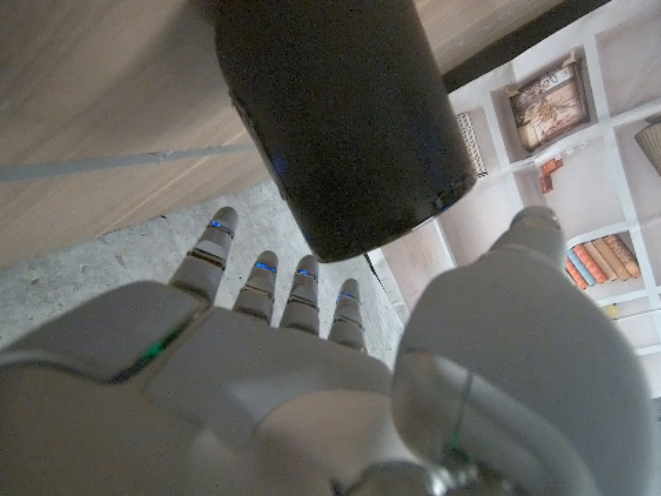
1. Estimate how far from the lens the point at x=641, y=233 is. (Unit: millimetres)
595 millimetres
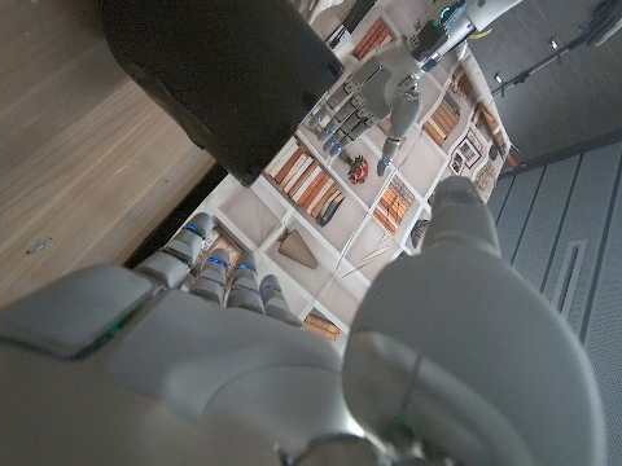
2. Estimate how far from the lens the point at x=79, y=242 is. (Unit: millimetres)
341 millimetres
